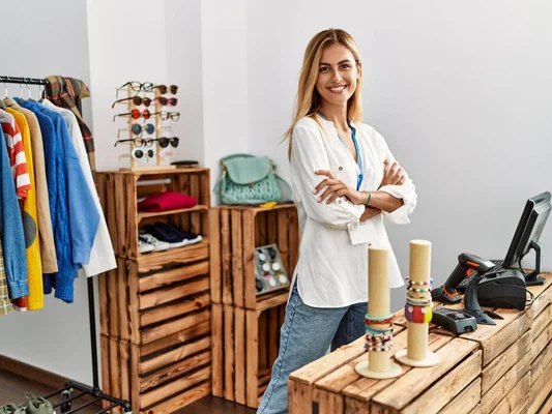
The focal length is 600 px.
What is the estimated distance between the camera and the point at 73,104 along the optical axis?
109 inches

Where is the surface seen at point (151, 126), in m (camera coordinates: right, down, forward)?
(-0.62, -0.40, 3.03)

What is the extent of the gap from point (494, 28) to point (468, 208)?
0.80 metres

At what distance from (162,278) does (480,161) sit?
159cm

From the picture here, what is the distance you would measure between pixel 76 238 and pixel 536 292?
6.15 feet

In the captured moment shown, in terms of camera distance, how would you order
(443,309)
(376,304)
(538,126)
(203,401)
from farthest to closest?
(203,401) > (538,126) > (443,309) > (376,304)

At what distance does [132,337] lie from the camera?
2.90 m

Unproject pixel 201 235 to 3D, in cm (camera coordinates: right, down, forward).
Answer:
(-40, 15, 325)

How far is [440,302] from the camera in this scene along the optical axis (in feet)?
7.36

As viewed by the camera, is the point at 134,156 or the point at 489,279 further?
the point at 134,156

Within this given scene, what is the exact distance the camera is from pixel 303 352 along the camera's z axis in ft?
7.09

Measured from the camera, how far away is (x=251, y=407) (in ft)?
10.2

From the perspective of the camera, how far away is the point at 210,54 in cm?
321

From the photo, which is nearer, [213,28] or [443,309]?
[443,309]

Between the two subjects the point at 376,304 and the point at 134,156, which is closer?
the point at 376,304

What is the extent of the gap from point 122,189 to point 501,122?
5.76 feet

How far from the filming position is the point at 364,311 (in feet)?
7.27

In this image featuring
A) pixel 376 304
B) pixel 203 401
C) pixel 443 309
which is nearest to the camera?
pixel 376 304

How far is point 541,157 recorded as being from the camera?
2562 millimetres

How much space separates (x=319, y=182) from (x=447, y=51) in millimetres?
1103

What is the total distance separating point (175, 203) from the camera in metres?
3.02

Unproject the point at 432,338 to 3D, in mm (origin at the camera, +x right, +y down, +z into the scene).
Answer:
(458, 386, 1765)

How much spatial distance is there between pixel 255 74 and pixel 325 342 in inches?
68.8
